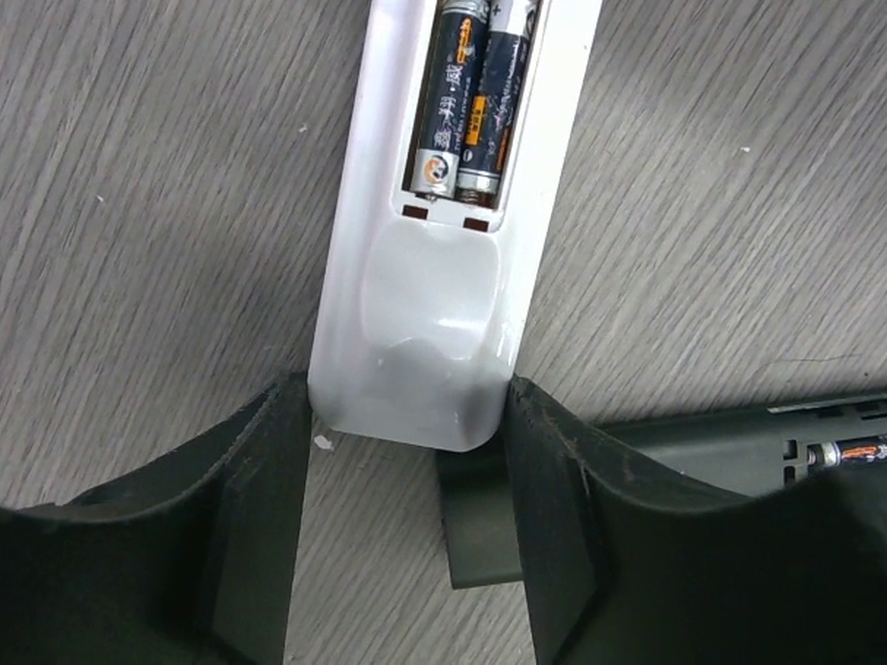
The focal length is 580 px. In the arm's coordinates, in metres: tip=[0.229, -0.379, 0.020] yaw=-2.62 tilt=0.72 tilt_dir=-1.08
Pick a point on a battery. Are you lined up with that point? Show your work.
Battery: at (846, 453)
Where the gripper would land if lowered vertically: (407, 387)
Error right in the picture ~ 0.115 m
Error up in the picture ~ -0.018 m
Picture right, in the arm's axes = (cos(yaw), sin(yaw)) = (cos(-2.62), sin(-2.62)) = (-0.867, -0.498)
Picture up, in the arm's axes = (-sin(yaw), cos(yaw)) = (0.498, -0.867)
Move = error right * picture right + error up * picture up = 0.115 * (-0.867, -0.498) + (-0.018) * (0.498, -0.867) = (-0.109, -0.042) m
Goal = tip + move = (0.229, -0.379) + (-0.109, -0.042) = (0.120, -0.421) m
Length of the move = sqrt((-0.109)**2 + (-0.042)**2) = 0.117 m
Lined up (within 0.02 m)? 0.117 >= 0.02, so no
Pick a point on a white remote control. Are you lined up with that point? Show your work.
White remote control: at (434, 316)
Where the gripper would land if lowered vertically: (407, 387)
Error right in the picture ~ 0.006 m
Error up in the picture ~ 0.022 m
Picture right, in the arm's axes = (cos(yaw), sin(yaw)) = (cos(-2.62), sin(-2.62)) = (-0.867, -0.498)
Picture up, in the arm's axes = (-sin(yaw), cos(yaw)) = (0.498, -0.867)
Move = error right * picture right + error up * picture up = 0.006 * (-0.867, -0.498) + 0.022 * (0.498, -0.867) = (0.006, -0.022) m
Goal = tip + move = (0.229, -0.379) + (0.006, -0.022) = (0.235, -0.401) m
Length of the move = sqrt(0.006**2 + (-0.022)**2) = 0.023 m
Lined up (within 0.02 m)? 0.023 >= 0.02, so no
